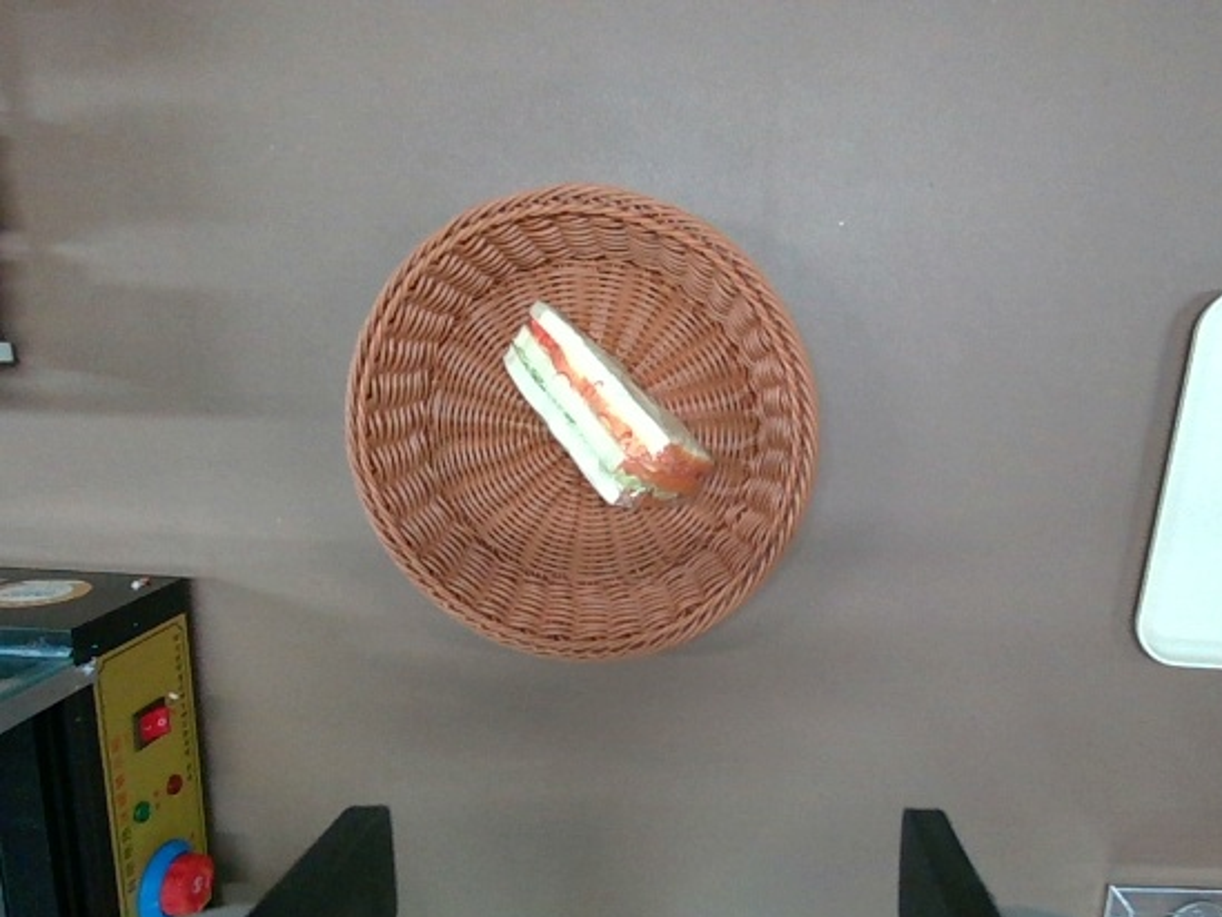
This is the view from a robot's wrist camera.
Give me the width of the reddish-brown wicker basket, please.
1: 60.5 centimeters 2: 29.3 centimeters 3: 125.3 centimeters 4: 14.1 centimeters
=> 2
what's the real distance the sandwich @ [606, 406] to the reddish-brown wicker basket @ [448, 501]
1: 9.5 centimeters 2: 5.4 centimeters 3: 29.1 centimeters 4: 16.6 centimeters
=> 4
